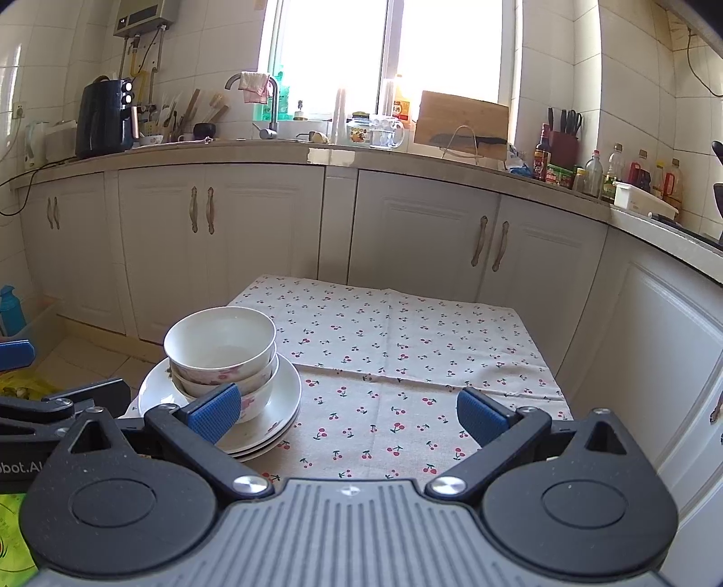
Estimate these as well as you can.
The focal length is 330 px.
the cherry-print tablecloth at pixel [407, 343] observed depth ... 20.3 inches.
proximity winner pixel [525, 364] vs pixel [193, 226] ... Pixel [525, 364].
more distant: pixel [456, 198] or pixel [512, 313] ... Pixel [456, 198].
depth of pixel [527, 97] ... 40.1 inches.
